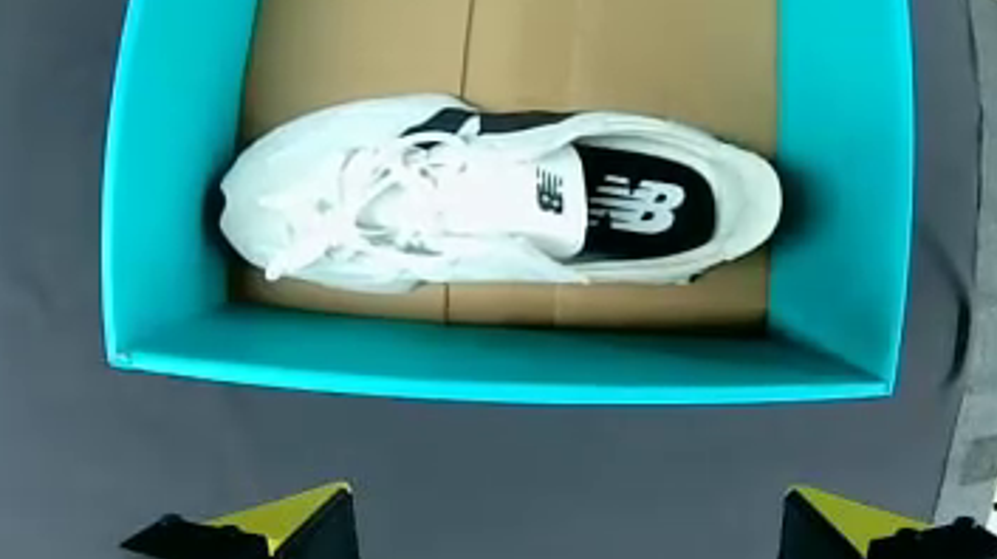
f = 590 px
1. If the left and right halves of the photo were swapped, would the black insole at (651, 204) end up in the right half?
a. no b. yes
a.
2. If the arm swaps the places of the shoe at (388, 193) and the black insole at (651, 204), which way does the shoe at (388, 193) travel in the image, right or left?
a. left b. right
b.
